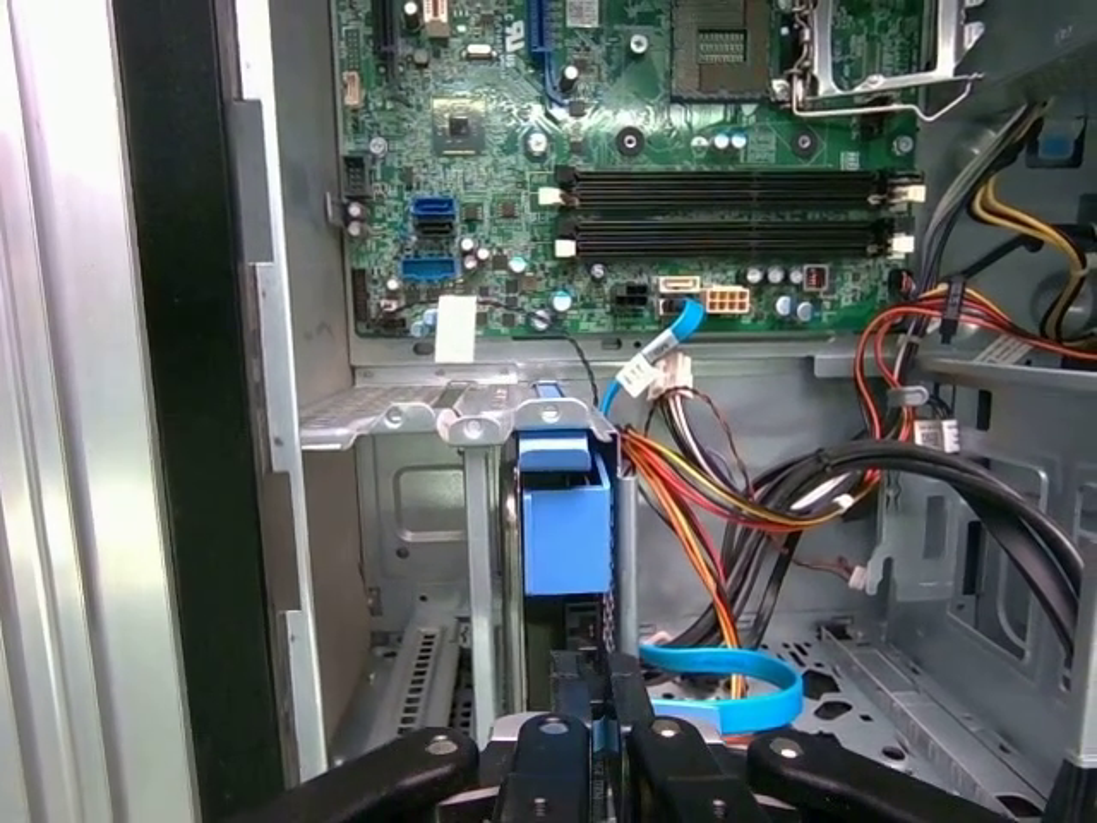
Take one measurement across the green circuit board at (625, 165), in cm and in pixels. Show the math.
True size ≈ 24.6 cm
Endpoints: (345, 168), (912, 162)
Size in pixels = √((912 - 345)² + (168 - 162)²) = 567 px
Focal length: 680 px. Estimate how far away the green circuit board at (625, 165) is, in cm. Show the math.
Distance from the camera = focal length · true size / size in pixels = 680 · 24.6 / 567 = 29.5 cm
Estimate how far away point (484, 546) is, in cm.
16.7
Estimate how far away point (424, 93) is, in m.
0.28
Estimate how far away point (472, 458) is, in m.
0.16
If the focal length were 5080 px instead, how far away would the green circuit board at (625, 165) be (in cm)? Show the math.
Distance from the camera = focal length · true size / size in pixels = 5080 · 24.6 / 567 = 220.4 cm
